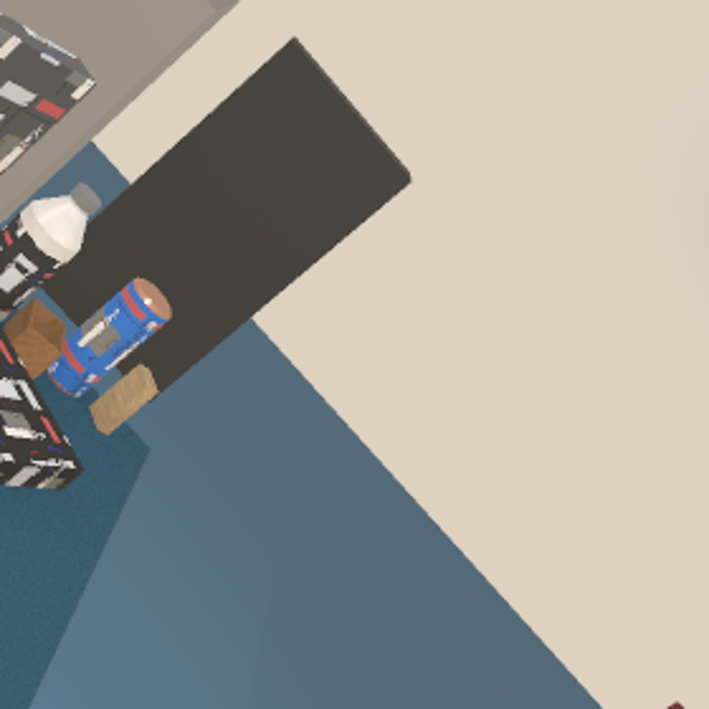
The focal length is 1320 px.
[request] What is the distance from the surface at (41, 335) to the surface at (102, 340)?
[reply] 65mm
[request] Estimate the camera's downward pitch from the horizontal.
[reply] 12°
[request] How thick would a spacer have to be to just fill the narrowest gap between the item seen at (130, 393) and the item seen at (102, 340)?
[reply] 14mm
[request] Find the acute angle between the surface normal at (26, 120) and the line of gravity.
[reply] 90°
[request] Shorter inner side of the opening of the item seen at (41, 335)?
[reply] 38mm
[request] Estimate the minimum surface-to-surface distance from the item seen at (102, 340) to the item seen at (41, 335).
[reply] 8mm
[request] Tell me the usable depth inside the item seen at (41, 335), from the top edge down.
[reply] 40mm
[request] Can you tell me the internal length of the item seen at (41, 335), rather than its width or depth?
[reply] 60mm
